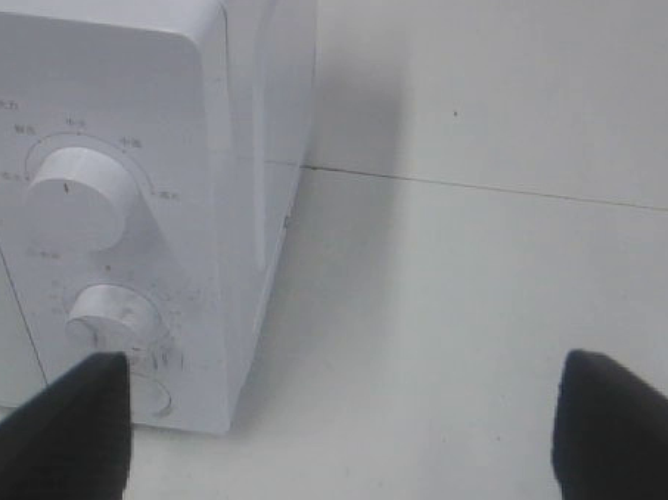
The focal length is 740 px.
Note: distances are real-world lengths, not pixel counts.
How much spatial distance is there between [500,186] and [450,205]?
0.048 m

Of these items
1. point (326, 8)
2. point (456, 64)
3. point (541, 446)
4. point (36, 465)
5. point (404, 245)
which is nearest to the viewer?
point (36, 465)

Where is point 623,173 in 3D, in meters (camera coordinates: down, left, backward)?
(-0.063, -0.235, -0.596)

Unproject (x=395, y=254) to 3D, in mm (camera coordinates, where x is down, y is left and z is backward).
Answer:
(3, -44, -521)

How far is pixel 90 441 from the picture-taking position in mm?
102

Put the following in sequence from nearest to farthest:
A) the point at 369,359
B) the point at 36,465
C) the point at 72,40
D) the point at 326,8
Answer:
1. the point at 36,465
2. the point at 72,40
3. the point at 369,359
4. the point at 326,8

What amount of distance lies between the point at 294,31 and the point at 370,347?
0.198 meters

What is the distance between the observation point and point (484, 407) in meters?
0.436

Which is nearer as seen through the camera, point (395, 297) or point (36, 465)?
point (36, 465)

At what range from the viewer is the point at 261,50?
13.11 inches

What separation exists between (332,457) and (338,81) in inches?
14.81

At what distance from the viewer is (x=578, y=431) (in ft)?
0.368

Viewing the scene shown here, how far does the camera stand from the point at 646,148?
622 millimetres

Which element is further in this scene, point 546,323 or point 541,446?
point 546,323

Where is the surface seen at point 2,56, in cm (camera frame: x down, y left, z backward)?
(-6.4, 11.0, -24.5)

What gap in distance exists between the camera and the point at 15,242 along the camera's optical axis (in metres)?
0.306

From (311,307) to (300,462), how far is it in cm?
10.9

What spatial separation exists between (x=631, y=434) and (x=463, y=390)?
355 mm

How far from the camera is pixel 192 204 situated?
0.280m

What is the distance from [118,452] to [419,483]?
31.1 centimetres

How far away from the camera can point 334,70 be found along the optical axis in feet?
2.251

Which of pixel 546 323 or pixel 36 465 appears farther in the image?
pixel 546 323

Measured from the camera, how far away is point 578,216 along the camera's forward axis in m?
0.560
